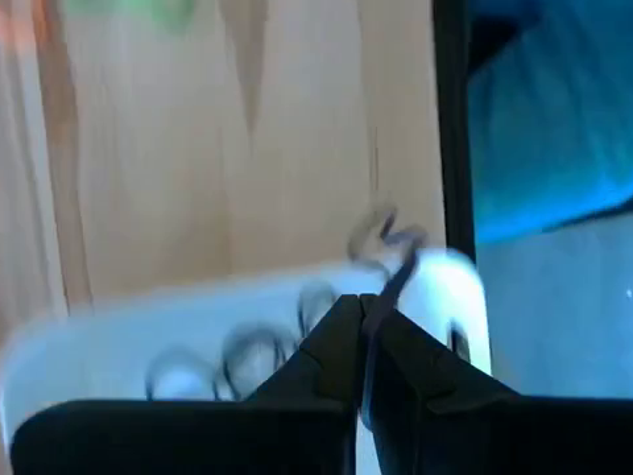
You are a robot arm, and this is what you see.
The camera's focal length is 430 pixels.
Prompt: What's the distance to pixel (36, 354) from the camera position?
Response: The depth is 22.2 cm.

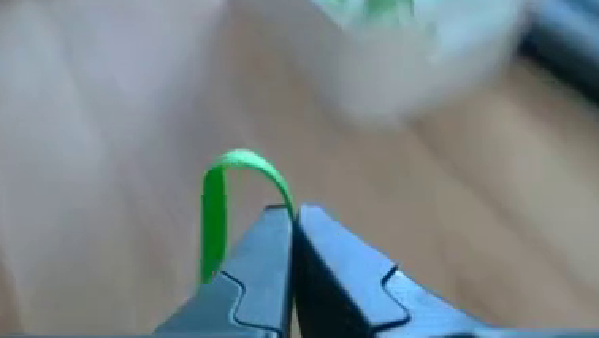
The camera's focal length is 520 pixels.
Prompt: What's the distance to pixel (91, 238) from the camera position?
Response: The depth is 25.3 cm.

